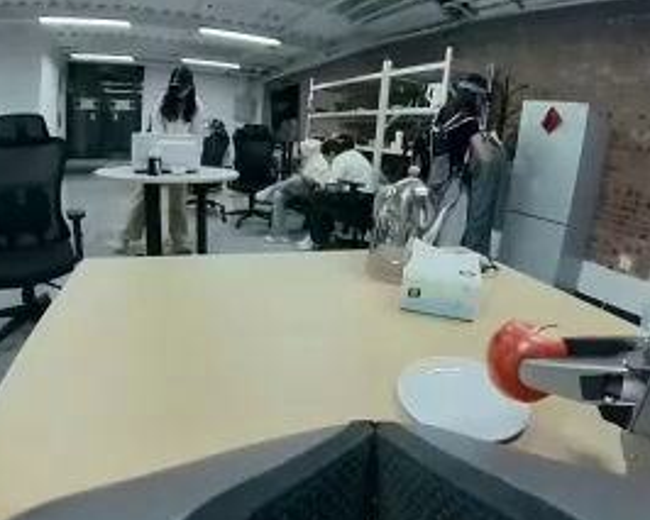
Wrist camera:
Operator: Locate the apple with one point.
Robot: (x=516, y=360)
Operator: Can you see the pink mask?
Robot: No.
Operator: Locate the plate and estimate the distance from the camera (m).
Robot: (x=455, y=401), 0.4 meters
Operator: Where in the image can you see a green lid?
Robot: No green lid in view.
